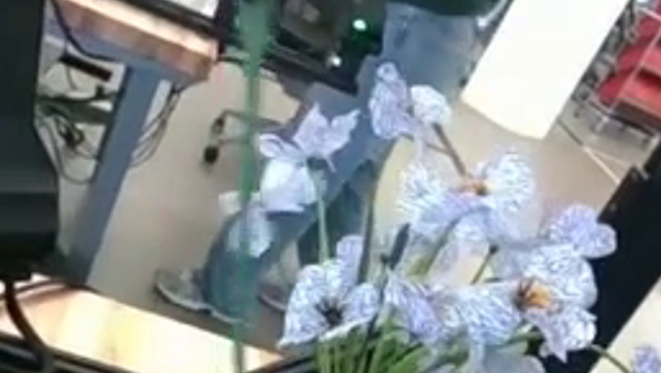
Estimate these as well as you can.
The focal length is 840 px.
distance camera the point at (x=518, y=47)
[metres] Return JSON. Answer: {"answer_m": 5.210}
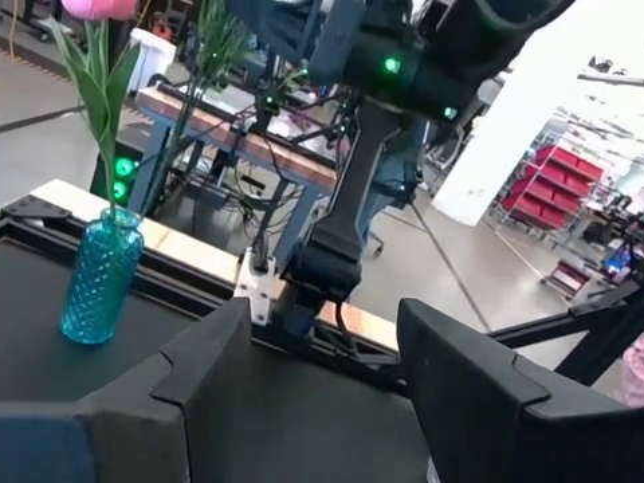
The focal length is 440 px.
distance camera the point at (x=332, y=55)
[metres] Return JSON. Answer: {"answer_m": 0.280}
